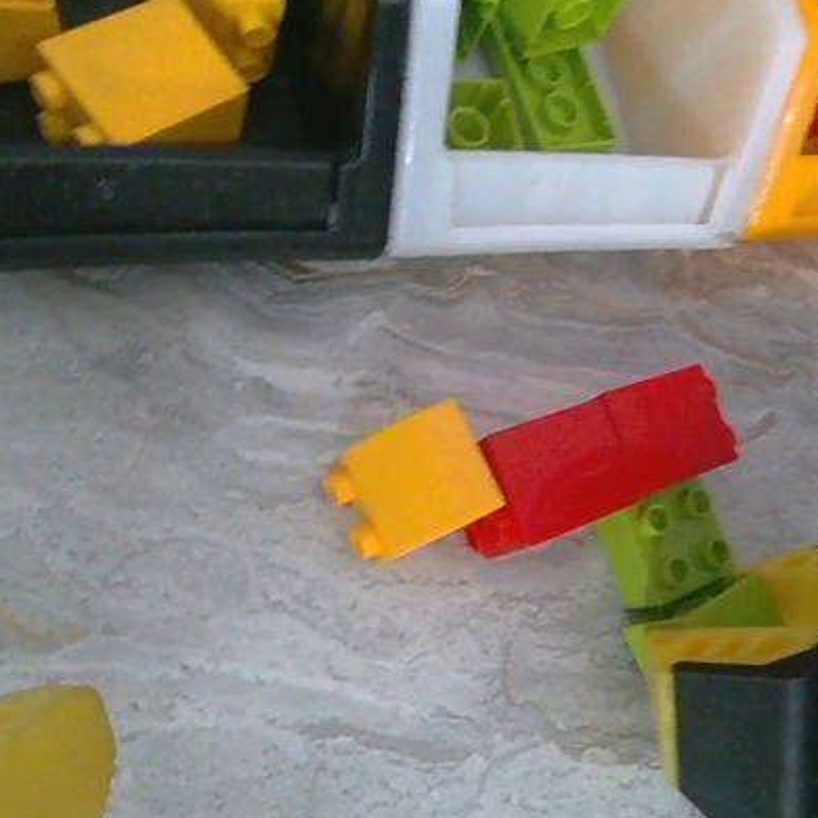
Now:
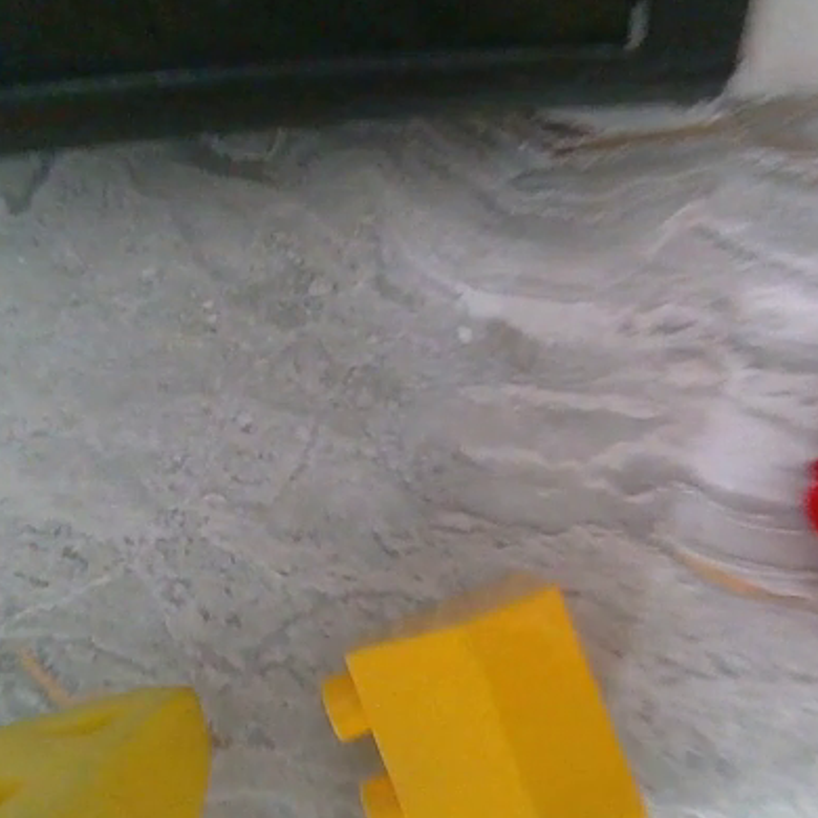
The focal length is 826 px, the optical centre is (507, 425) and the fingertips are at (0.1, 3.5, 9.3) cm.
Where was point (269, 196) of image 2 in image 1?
[114, 301]
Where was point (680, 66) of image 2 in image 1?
[356, 241]
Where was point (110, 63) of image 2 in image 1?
[39, 230]
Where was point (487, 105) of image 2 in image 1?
[253, 255]
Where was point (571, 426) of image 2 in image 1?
[304, 439]
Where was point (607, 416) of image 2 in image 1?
[326, 434]
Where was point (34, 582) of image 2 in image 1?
out of view
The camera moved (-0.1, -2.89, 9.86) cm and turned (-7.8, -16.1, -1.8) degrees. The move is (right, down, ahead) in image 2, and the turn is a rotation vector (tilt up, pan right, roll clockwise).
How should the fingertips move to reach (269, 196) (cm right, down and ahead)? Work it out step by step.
Match in image 1: (114, 301)
Lens distortion: small
Corrected for the turn = (114, 301) rotated by (7.8, 16.1, 1.8) degrees = (370, 190)
Shift in x = 370 − 269 = 101 px
Pixels from centre = 370 − 507 = -137 px
Depth = (focal length × move right − pixels from centre × move ahead) / shift = (826 × (-0.1) − (-137) × 9.86) / 101 = (-82.6 − (-1350.82)) / 101 = 1268.22 / 101 = 12.6 cm
Right of the camera = (x − centre x) × depth / focal length = (269 − 507) × 12.6 / 826 = -3.6 cm
Down from the camera = (y − centre y) × depth / focal length = (196 − 425) × 12.6 / 826 = -3.5 cm
Offset = (right, down, depth) − fingertips = (-3.6, -3.5, 12.6) − (0.1, 3.5, 9.3) = (-3.7, -7.0, 3.3) cm
If I closed now, would that point be between the fingertips? no
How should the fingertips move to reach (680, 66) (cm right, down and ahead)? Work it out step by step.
Match in image 1: (356, 241)
Lens distortion: small
Corrected for the turn = (356, 241) rotated by (7.8, 16.1, 1.8) degrees = (597, 119)
Shift in x = 597 − 680 = -83 px
Pixels from centre = 597 − 507 = 90 px
Depth = (focal length × move right − pixels from centre × move ahead) / shift = (826 × (-0.1) − 90 × 9.86) / (-83) = (-82.6 − 887.4) / (-83) = -970 / (-83) = 11.7 cm
Right of the camera = (x − centre x) × depth / focal length = (680 − 507) × 11.7 / 826 = 2.5 cm
Down from the camera = (y − centre y) × depth / focal length = (66 − 425) × 11.7 / 826 = -5.1 cm
Offset = (right, down, depth) − fingertips = (2.5, -5.1, 11.7) − (0.1, 3.5, 9.3) = (2.4, -8.6, 2.4) cm
If I closed now, would that point be between the fingertips? no
